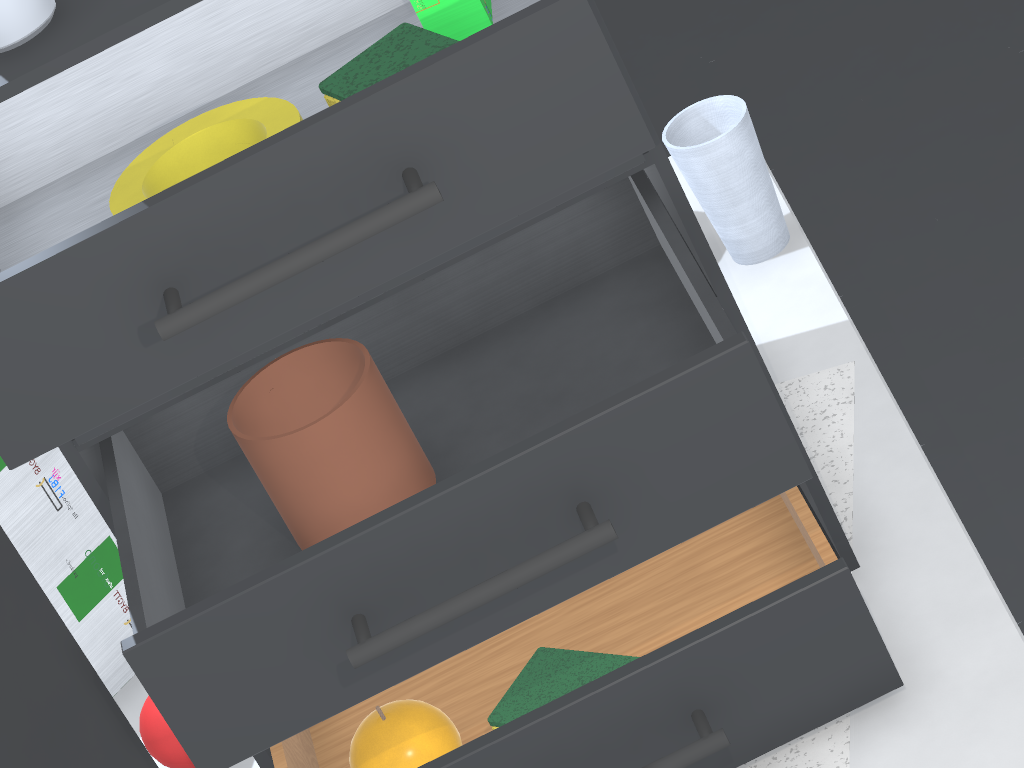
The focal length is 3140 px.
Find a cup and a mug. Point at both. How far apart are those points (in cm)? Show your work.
Cup: pixel (729, 176), depth ~ 224.9 cm
Mug: pixel (335, 448), depth ~ 174.9 cm
Difference in the image plane ~ 31.4 cm
Depth difference = 224.9 - 174.9 = 50.0 cm
Distance = sqrt(difference in the image plane**2 + depth difference**2) = sqrt(31.4**2 + 50.0**2) = 59.0 cm
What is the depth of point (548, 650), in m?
1.952
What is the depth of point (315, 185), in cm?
153.8
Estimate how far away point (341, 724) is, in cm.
203.9
